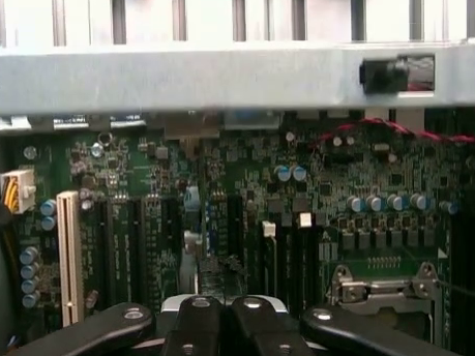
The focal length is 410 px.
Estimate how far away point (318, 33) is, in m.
0.271
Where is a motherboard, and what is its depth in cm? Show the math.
Location: (305, 212)
Edge pixels: (20, 215), (448, 230)
Size in pixels = sqrt((448 - 20)**2 + (230 - 215)**2) = 428 px
Real size ~ 27.2 cm
Depth = focal length * real size / size in pixels = 410 * 27.2 / 428 = 26.1 cm
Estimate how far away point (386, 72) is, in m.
0.100
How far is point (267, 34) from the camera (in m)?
0.270
